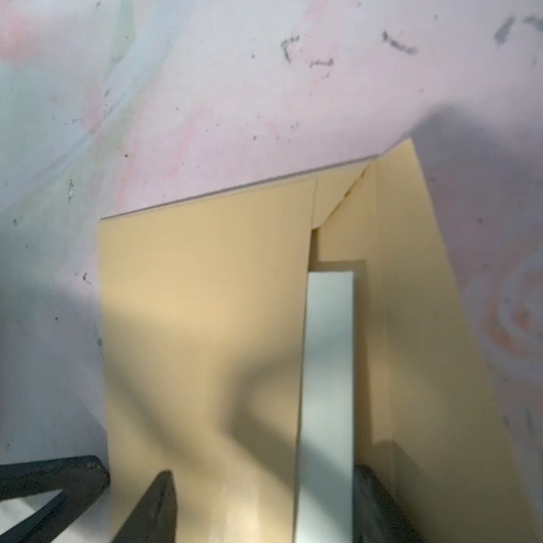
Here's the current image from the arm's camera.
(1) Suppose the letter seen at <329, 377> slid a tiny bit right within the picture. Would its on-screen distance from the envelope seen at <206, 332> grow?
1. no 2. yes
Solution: 2
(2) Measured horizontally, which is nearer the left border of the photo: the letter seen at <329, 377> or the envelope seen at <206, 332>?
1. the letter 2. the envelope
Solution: 2
